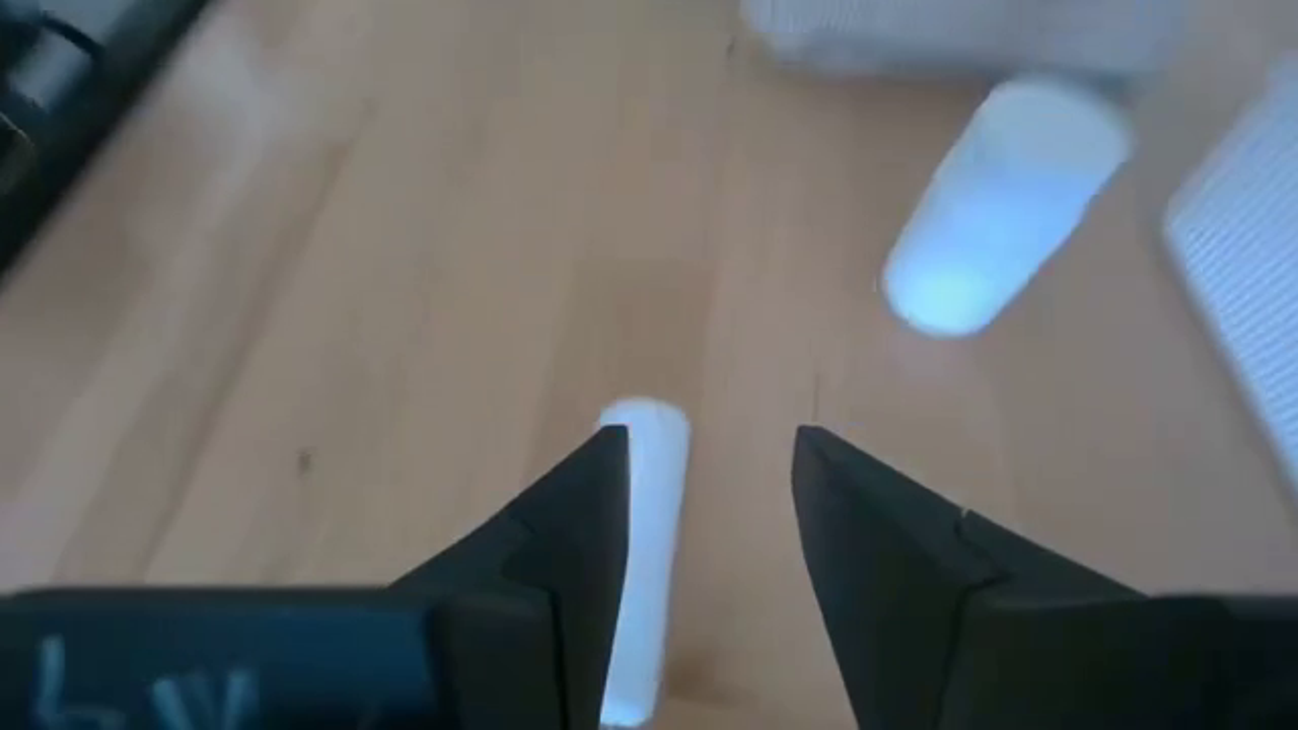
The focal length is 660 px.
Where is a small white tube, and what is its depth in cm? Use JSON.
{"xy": [1039, 153], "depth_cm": 16.0}
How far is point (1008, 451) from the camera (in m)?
0.196
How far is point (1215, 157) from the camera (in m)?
0.206
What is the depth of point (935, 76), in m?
0.269
